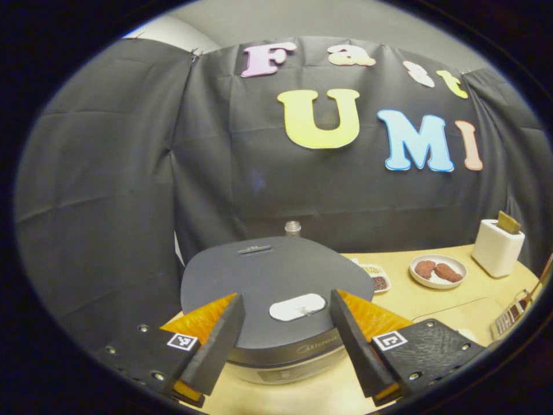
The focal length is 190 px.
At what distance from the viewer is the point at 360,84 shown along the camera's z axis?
604mm

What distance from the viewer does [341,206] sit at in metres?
0.71

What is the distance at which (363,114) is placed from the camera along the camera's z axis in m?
0.63

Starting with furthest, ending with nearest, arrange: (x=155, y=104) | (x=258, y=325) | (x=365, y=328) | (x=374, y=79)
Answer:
(x=155, y=104), (x=374, y=79), (x=258, y=325), (x=365, y=328)

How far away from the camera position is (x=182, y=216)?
2.801 ft

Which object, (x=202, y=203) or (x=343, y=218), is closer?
(x=343, y=218)

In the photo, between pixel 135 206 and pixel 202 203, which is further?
pixel 202 203

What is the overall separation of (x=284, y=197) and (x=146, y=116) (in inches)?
32.44

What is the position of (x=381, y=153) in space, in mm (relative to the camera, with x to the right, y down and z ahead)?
(428, -257, 639)

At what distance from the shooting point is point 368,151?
651 millimetres

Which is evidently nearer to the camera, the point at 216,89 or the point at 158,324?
the point at 158,324

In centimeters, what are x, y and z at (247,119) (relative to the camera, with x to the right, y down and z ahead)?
(-13.3, -45.0, 73.7)

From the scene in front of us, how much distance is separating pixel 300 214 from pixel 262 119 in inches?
19.75

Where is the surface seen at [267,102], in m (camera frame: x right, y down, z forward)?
(-0.047, -0.538, 0.710)

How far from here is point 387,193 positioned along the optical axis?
655mm

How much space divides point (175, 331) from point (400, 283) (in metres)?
0.53

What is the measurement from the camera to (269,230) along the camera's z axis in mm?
789

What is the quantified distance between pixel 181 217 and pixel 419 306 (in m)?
1.03

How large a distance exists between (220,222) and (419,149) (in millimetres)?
995

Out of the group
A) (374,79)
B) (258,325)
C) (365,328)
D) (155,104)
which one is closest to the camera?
(365,328)

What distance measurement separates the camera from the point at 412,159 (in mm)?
605

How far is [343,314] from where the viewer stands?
10.3 centimetres

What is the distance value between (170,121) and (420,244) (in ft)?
4.66
